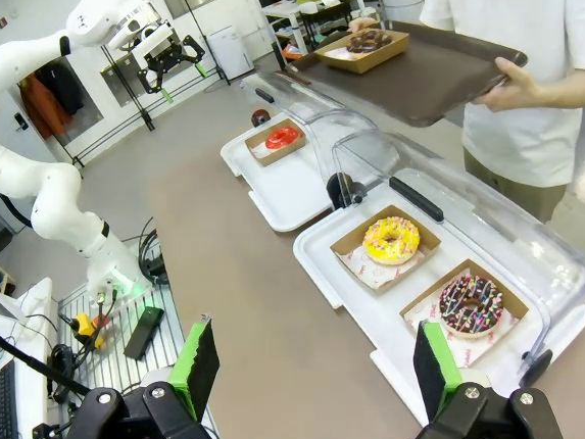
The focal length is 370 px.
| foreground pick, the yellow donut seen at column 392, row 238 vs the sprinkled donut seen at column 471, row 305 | the sprinkled donut |
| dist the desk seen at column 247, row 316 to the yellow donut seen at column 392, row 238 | 28.5 centimetres |
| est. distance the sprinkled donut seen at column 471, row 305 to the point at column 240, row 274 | 42.8 centimetres |
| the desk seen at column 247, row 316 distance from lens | 63.3 centimetres |
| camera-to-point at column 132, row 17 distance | 61.1 centimetres |
